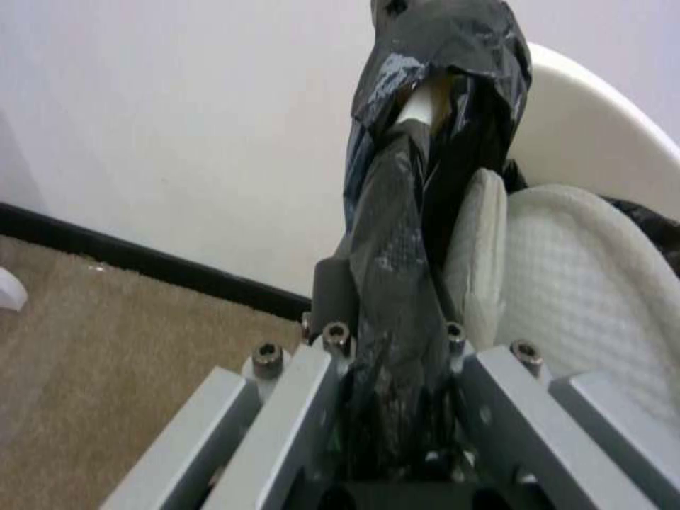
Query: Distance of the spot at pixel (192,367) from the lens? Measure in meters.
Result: Around 0.594 m.
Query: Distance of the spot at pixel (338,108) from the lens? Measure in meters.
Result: Around 0.530 m.
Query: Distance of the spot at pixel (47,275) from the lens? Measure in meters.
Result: Around 0.582 m.
